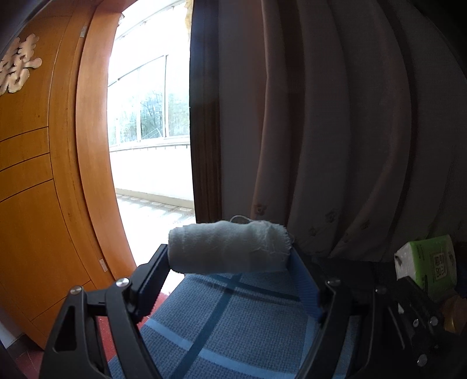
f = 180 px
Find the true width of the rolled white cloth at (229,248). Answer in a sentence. In reality, the rolled white cloth at (229,248) is 0.033 meters wide.
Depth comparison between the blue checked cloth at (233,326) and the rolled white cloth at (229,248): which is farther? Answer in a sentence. Given the blue checked cloth at (233,326) and the rolled white cloth at (229,248), the farther one from the lens is the blue checked cloth.
